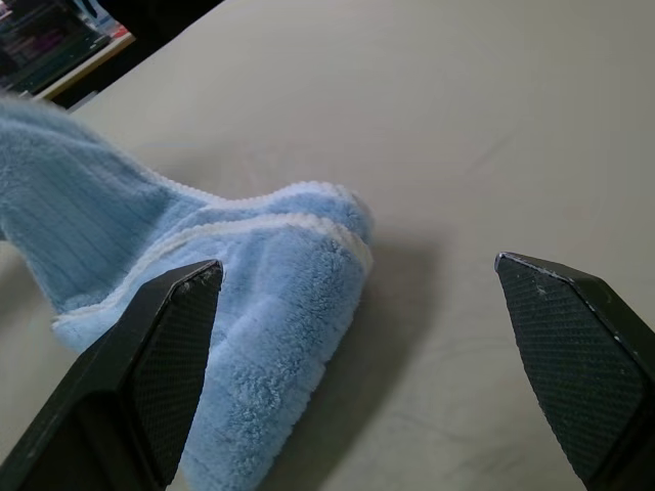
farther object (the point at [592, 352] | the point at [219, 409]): the point at [219, 409]
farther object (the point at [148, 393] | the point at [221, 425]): the point at [221, 425]
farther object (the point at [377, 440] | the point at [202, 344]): the point at [377, 440]
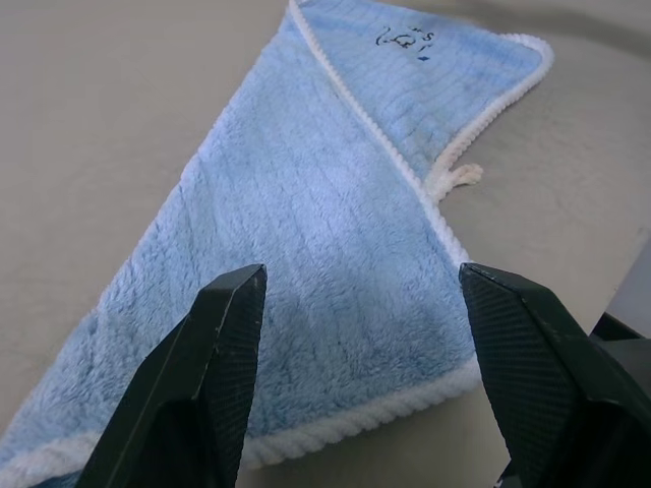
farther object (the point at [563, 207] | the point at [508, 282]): the point at [563, 207]
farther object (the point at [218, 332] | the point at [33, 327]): the point at [33, 327]
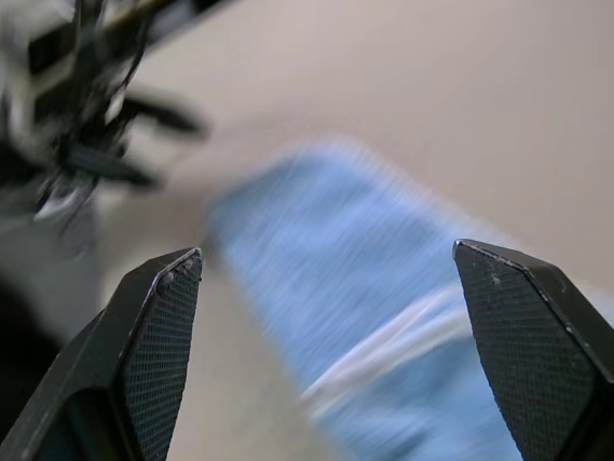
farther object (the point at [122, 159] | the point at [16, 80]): the point at [122, 159]
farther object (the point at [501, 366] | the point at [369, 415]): the point at [369, 415]
